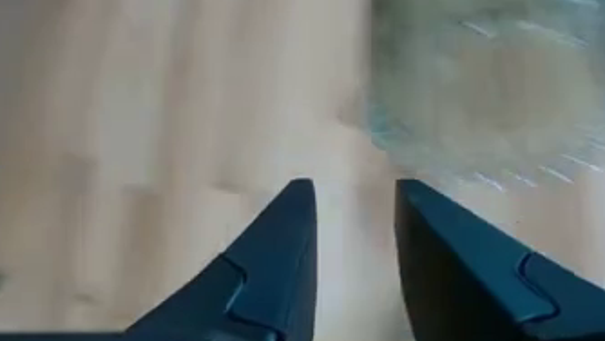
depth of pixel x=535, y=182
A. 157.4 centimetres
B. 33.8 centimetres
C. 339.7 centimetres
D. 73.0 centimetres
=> B
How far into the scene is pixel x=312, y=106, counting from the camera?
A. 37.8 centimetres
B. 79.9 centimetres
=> A
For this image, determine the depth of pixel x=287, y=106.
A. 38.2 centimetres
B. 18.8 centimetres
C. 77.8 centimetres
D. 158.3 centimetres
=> A
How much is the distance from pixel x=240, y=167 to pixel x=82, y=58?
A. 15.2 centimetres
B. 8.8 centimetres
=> A
